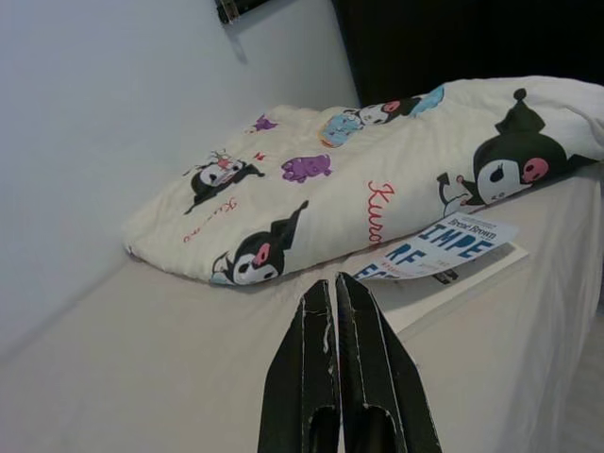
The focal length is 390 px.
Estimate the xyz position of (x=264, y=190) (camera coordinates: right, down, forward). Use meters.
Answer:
(-0.092, -0.079, 0.829)

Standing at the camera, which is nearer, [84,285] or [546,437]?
[546,437]

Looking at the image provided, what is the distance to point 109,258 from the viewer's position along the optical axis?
34.86 inches

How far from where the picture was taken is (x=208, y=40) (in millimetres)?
1015

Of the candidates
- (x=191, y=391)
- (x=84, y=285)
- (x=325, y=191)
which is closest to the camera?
(x=191, y=391)

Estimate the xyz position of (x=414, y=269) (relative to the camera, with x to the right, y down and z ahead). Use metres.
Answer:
(0.140, 0.055, 0.505)

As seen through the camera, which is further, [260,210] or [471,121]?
[260,210]

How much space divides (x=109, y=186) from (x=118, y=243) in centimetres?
13.3

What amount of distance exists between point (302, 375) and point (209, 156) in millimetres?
1012

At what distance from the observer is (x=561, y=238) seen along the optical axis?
0.51m

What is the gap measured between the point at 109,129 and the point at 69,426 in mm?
598

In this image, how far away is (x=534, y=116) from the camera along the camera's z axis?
57.8 cm

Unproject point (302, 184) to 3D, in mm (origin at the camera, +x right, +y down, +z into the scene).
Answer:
(-11, -87, 789)

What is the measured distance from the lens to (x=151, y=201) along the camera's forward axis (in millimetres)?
937

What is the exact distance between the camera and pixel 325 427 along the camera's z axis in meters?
0.07

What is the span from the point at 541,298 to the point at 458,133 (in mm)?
289

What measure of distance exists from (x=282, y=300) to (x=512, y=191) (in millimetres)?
392

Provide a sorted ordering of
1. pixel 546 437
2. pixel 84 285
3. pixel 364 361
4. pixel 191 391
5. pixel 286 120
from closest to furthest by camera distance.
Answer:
pixel 364 361 → pixel 546 437 → pixel 191 391 → pixel 84 285 → pixel 286 120

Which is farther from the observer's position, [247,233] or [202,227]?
[202,227]

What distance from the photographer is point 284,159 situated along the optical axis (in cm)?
91.7

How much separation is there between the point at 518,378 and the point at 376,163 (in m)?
0.37

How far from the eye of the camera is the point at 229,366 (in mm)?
539

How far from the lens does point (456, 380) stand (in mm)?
401
